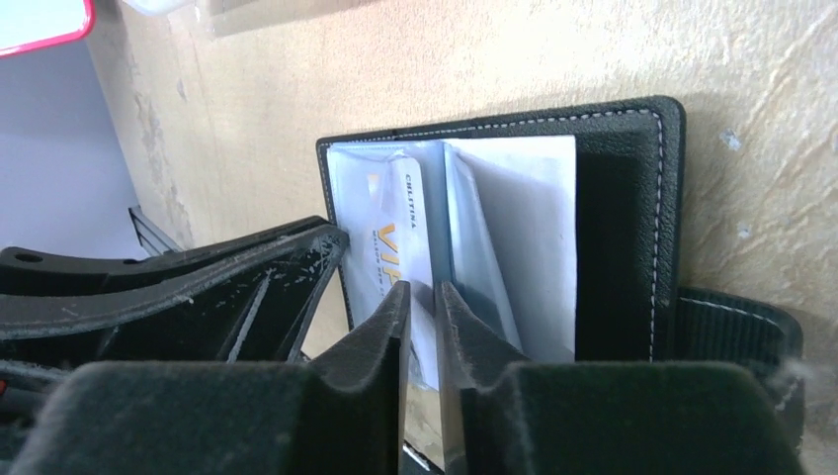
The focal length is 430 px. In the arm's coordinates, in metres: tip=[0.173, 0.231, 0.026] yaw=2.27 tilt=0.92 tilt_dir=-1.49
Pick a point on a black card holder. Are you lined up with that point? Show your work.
Black card holder: at (627, 133)
Going straight down, the gripper lands at: (423, 288)
Gap right in the image ≈ 0.055 m
Gap up in the image ≈ 0.058 m
Image right, in the arm's axes = (cos(yaw), sin(yaw)) = (cos(2.27), sin(2.27)) = (-0.644, 0.765)
Image up, in the arm's axes = (-sin(yaw), cos(yaw)) = (-0.765, -0.644)
Move = gap right * image right + gap up * image up = 0.055 * (-0.644, 0.765) + 0.058 * (-0.765, -0.644) = (-0.080, 0.005) m
Goal = tip + move = (0.173, 0.231) + (-0.080, 0.005) = (0.093, 0.236) m
Length of the move = sqrt((-0.080)^2 + 0.005^2) = 0.080 m
Lined up (within 0.02 m)? 0.080 >= 0.02, so no
